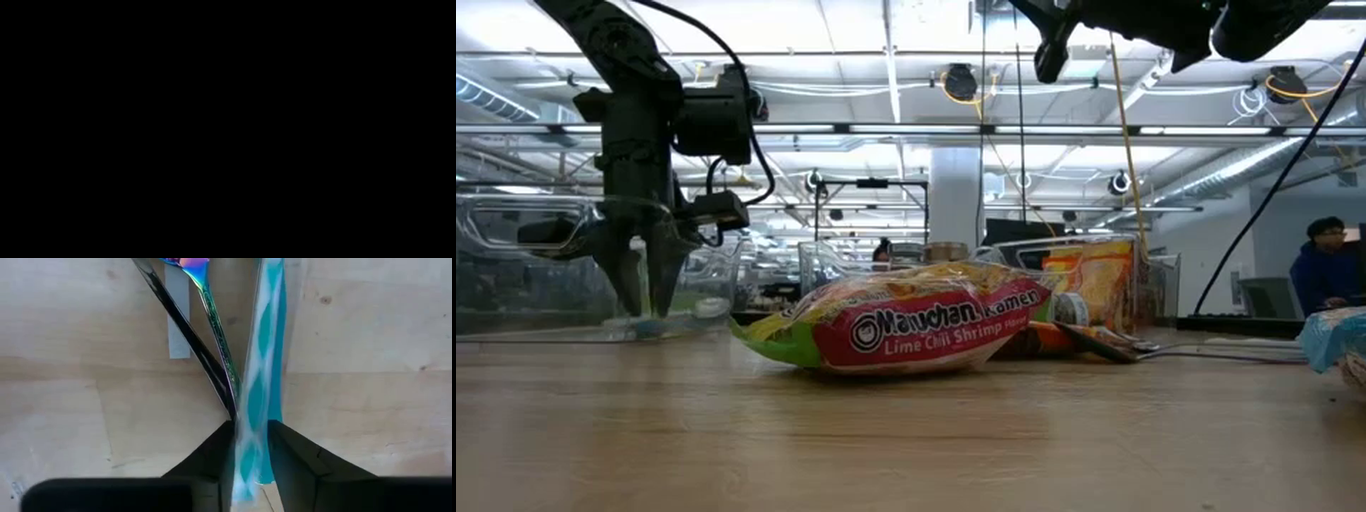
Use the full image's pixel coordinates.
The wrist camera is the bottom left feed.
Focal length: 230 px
L/R of the iridescent spoon at <212, 322> w.r.t. gripper = left
the black utensil at <187, 335> lateral position vs fingertips (cm; positive means right) = -2.7
distance camera to the black utensil at <187, 335> (cm) = 9.6
sideways alignment to the teal-and-white striped utensil at <257, 364> (cm; positive means right) = 0.3
